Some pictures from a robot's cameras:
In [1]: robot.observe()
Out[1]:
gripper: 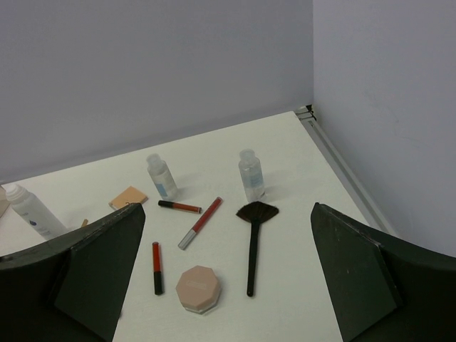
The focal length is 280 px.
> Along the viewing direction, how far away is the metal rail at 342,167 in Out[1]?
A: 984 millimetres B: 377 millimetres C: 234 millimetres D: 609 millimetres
D
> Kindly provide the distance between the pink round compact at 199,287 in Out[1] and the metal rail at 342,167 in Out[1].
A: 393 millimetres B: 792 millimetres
A
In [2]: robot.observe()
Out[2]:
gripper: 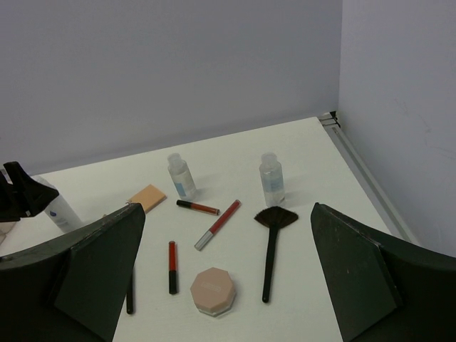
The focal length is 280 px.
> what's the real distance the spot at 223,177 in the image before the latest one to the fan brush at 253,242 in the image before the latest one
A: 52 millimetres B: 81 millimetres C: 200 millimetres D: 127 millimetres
C
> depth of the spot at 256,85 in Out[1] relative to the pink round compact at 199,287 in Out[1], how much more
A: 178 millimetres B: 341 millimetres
B
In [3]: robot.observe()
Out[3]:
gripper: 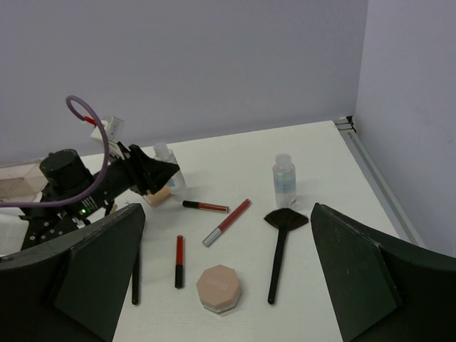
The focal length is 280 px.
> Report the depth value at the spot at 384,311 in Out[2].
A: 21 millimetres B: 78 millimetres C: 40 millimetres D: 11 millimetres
B
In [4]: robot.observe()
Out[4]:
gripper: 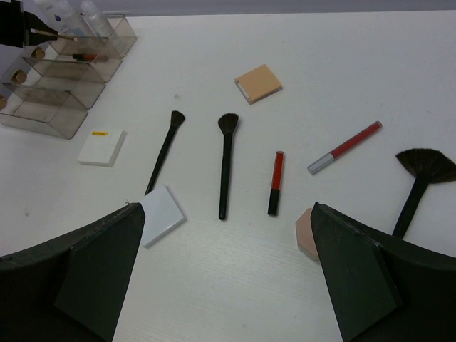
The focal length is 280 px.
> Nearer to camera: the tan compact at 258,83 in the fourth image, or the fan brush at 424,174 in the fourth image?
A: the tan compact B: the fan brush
B
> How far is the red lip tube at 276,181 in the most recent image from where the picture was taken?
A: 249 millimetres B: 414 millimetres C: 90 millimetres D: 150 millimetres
B
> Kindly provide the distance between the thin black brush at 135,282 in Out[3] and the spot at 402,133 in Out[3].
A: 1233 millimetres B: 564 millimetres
B
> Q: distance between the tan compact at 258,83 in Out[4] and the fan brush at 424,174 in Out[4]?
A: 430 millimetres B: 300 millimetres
B
